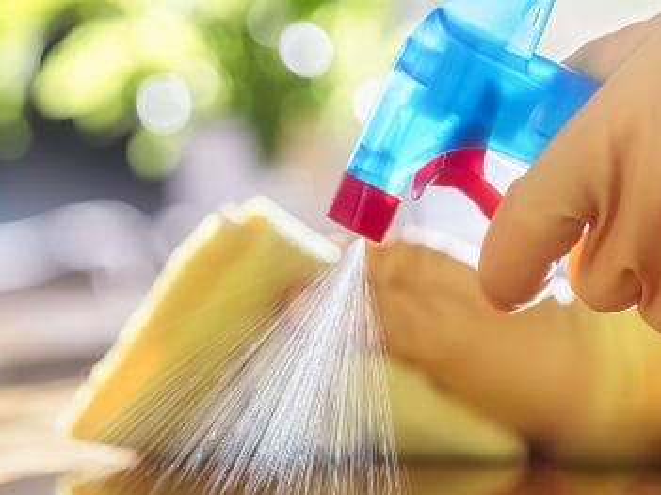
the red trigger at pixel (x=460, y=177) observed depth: 0.855 meters
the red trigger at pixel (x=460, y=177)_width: 0.014 meters
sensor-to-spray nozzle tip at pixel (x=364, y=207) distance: 0.856 meters
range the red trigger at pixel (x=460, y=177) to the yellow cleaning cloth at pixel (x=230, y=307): 0.152 meters
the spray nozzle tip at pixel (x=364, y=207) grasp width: 0.021 meters
